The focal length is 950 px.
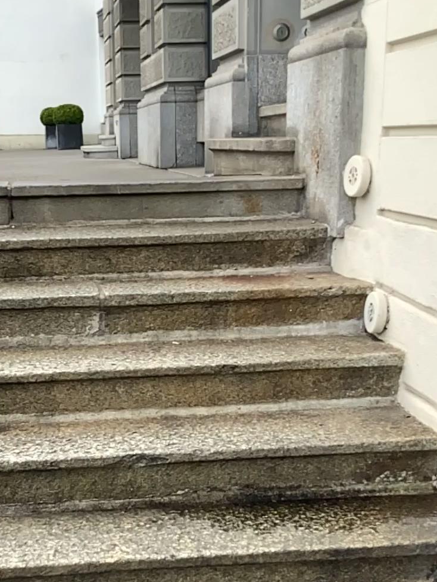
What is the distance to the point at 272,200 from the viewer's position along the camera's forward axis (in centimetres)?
419

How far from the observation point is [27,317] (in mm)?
3266

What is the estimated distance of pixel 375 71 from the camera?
3.42m

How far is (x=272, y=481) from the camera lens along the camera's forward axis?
277cm

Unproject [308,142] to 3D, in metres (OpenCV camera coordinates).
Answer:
(0.37, -0.62, 4.10)

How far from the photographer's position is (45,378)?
304 centimetres

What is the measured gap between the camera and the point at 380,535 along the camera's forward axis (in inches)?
101

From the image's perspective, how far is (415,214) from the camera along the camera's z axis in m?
3.09

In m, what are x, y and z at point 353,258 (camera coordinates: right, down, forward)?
(0.52, -0.12, 3.74)

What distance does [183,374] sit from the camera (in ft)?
10.3

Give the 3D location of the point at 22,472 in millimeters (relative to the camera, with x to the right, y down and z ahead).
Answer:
(-569, 530, 2707)

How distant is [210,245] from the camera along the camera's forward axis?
12.5 ft
